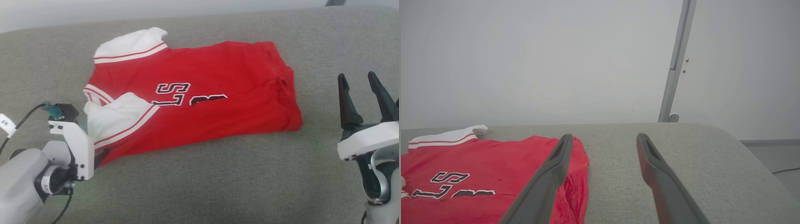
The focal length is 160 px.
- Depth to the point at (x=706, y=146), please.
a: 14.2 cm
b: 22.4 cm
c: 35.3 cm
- c
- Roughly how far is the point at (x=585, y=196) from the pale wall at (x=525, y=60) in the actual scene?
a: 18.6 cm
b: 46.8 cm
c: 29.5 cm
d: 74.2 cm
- b
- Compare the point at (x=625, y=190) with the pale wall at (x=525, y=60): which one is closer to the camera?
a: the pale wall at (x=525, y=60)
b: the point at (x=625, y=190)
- b
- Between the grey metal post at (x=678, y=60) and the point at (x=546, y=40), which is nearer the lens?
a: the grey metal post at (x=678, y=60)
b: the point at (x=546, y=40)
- b
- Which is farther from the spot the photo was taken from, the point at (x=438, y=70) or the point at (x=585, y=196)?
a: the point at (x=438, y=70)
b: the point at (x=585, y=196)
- a
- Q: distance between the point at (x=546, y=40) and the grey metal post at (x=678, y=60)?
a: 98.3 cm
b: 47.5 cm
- b
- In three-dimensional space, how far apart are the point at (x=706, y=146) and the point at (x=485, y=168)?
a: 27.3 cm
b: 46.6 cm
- b
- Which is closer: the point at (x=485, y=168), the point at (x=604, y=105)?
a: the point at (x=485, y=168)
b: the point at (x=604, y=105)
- a
